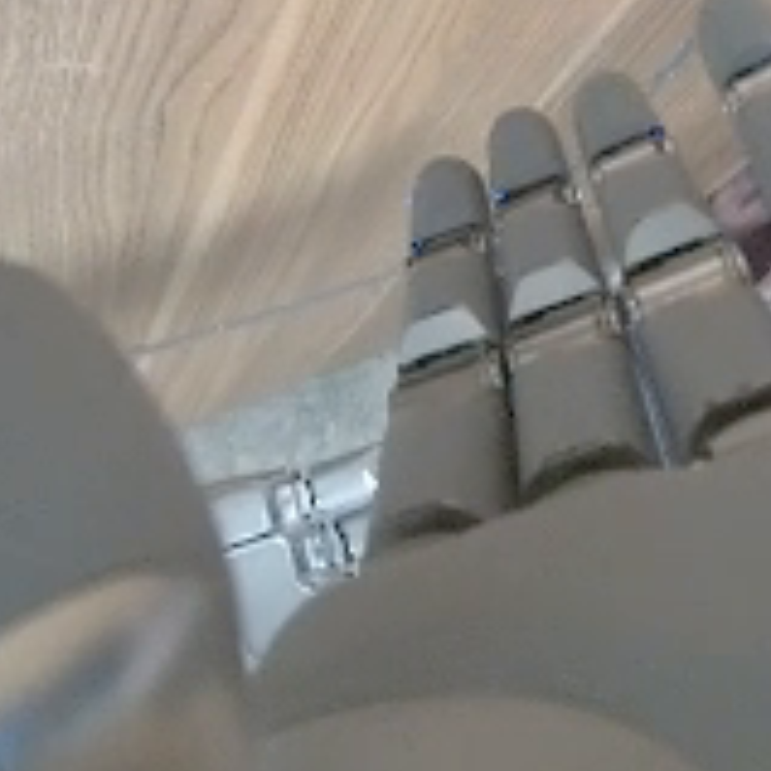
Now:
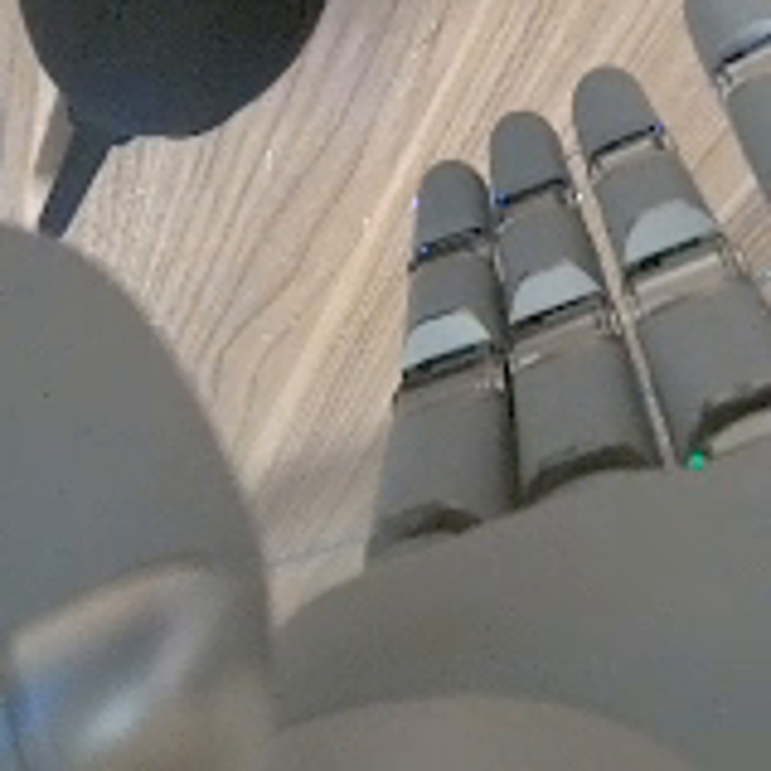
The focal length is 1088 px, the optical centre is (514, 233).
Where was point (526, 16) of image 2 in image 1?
out of view
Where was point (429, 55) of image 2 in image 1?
out of view
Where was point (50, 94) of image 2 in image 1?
out of view
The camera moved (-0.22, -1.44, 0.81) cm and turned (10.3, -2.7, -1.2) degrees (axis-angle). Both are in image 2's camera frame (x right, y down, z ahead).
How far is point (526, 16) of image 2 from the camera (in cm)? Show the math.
Same point in image 1: out of view, so can't triangulate
Depth ≈ 29.5 cm
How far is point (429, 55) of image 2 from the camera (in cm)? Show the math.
Same point in image 1: out of view, so can't triangulate
Depth ≈ 29.1 cm
